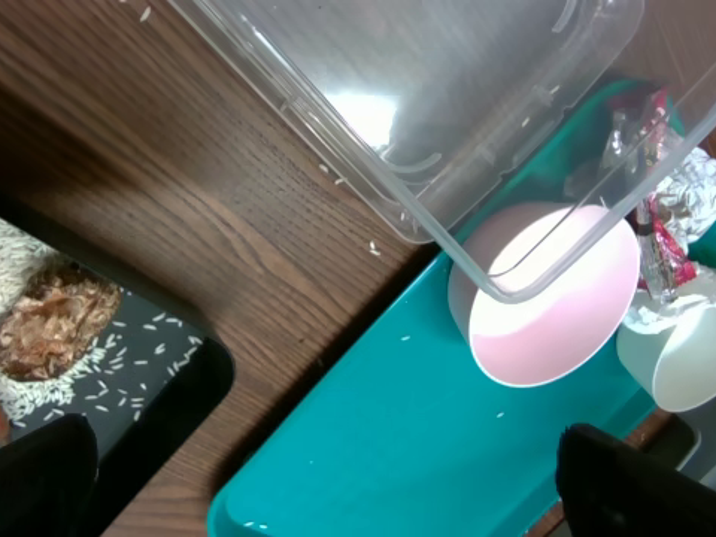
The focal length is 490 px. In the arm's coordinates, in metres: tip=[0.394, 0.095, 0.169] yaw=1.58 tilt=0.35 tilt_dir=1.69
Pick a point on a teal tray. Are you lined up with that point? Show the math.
Teal tray: at (407, 454)
Spot straight below the gripper: (210, 203)
Gap right in the image ≈ 0.130 m
Gap up in the image ≈ -0.209 m
Image right, in the arm's axes = (cos(yaw), sin(yaw)) = (cos(1.58), sin(1.58)) = (-0.009, 1.000)
Image up, in the arm's axes = (-sin(yaw), cos(yaw)) = (-1.000, -0.009)
Move = gap right × image right + gap up × image up = 0.130 × (-0.009, 1.000) + (-0.209) × (-1.000, -0.009) = (0.208, 0.132) m
New position = tip + move = (0.394, 0.095) + (0.208, 0.132) = (0.602, 0.227) m
Length of the move = √(0.208² + 0.132²) = 0.246 m
Lined up (within 0.02 m)? 0.246 ≥ 0.02, so no
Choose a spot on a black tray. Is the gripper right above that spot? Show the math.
Black tray: at (139, 445)
Spot straight below the gripper: (210, 203)
Gap right in the image ≈ -0.053 m
Gap up in the image ≈ -0.135 m
Image right, in the arm's axes = (cos(yaw), sin(yaw)) = (cos(1.58), sin(1.58)) = (-0.009, 1.000)
Image up, in the arm's axes = (-sin(yaw), cos(yaw)) = (-1.000, -0.009)
Move = gap right × image right + gap up × image up = -0.053 × (-0.009, 1.000) + (-0.135) × (-1.000, -0.009) = (0.135, -0.052) m
New position = tip + move = (0.394, 0.095) + (0.135, -0.052) = (0.529, 0.043) m
Length of the move = √(0.135² + (-0.052)²) = 0.145 m
Lined up (within 0.02 m)? 0.145 ≥ 0.02, so no
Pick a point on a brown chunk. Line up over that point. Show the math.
Brown chunk: at (63, 311)
Spot straight below the gripper: (210, 203)
Gap right in the image ≈ -0.072 m
Gap up in the image ≈ -0.037 m
Image right, in the arm's axes = (cos(yaw), sin(yaw)) = (cos(1.58), sin(1.58)) = (-0.009, 1.000)
Image up, in the arm's axes = (-sin(yaw), cos(yaw)) = (-1.000, -0.009)
Move = gap right × image right + gap up × image up = -0.072 × (-0.009, 1.000) + (-0.037) × (-1.000, -0.009) = (0.038, -0.072) m
New position = tip + move = (0.394, 0.095) + (0.038, -0.072) = (0.432, 0.023) m
Length of the move = √(0.038² + (-0.072)²) = 0.081 m
Lined up to begin with (within 0.02 m)? 0.081 ≥ 0.02, so no
